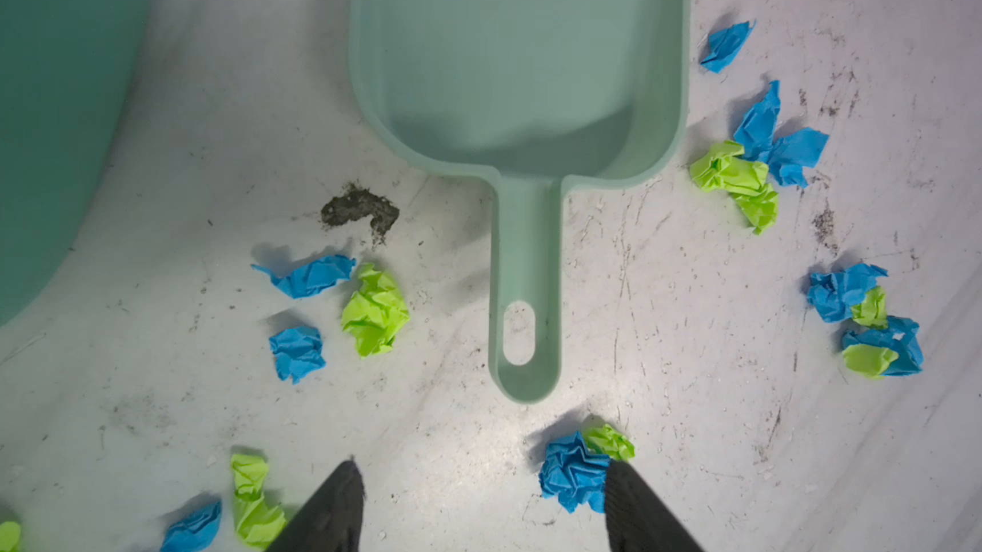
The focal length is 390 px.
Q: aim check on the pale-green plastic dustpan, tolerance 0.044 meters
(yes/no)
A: No
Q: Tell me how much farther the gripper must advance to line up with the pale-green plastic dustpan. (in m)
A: 0.139 meters
